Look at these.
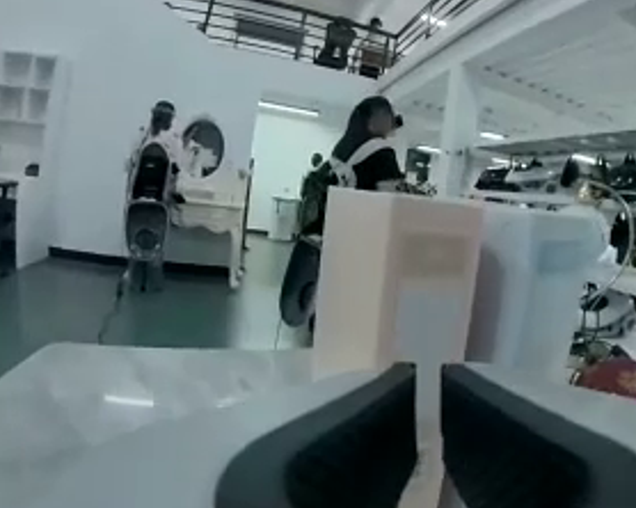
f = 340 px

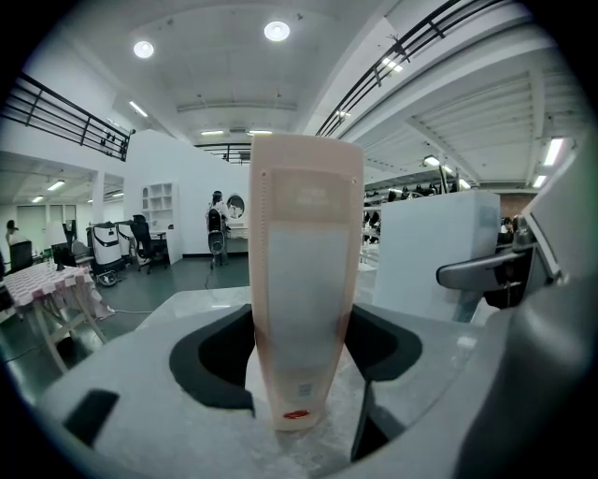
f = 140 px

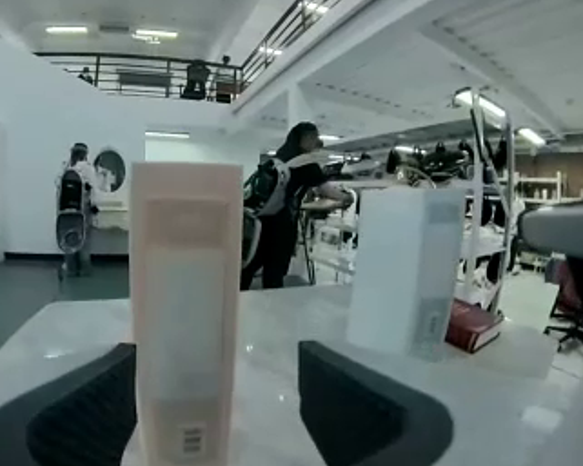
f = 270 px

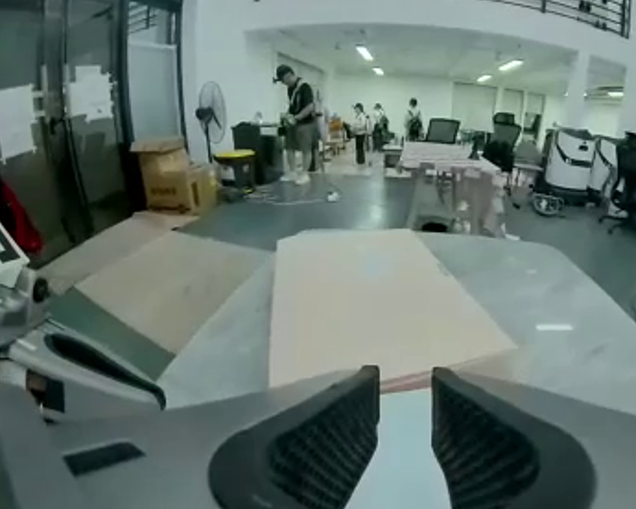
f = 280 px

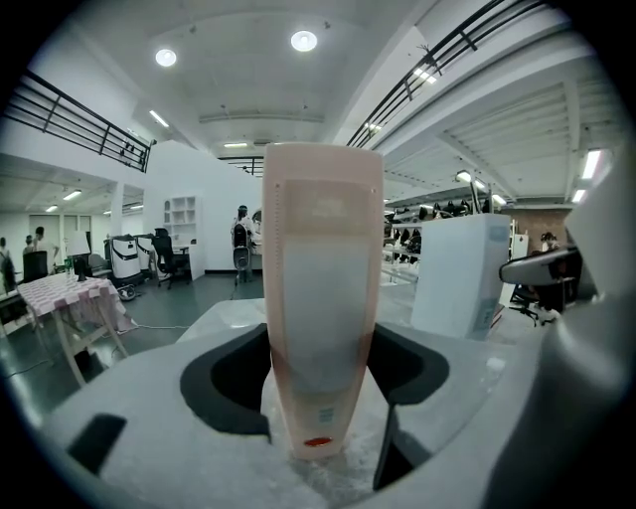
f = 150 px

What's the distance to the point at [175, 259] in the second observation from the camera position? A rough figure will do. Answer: 9 ft
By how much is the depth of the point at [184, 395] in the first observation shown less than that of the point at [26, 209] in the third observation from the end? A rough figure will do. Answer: 6 ft
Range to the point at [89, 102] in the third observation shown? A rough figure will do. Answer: 9 ft
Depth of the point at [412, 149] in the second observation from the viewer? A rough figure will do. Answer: 8 ft
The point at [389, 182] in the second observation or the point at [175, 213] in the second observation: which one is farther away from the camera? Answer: The point at [175, 213] in the second observation
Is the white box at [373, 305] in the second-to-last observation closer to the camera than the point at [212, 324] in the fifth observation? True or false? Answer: True
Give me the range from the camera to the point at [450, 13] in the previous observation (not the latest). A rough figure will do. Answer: 9 ft
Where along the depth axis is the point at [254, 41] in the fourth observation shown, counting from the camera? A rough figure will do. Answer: 14 ft
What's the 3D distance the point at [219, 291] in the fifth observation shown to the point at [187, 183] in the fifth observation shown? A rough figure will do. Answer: 9 ft
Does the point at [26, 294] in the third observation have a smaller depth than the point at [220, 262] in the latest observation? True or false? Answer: True
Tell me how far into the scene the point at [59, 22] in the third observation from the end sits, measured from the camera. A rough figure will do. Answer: 15 ft
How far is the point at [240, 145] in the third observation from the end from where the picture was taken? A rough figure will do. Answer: 21 ft
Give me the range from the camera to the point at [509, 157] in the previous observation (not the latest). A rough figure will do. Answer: 9 ft
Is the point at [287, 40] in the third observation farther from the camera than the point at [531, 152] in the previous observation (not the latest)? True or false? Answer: True
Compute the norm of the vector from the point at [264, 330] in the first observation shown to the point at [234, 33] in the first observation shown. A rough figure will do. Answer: 16 ft
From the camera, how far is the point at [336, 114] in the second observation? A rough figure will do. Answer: 9 ft
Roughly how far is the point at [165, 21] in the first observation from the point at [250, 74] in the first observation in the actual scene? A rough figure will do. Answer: 3 ft
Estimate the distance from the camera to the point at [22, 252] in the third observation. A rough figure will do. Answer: 8 ft
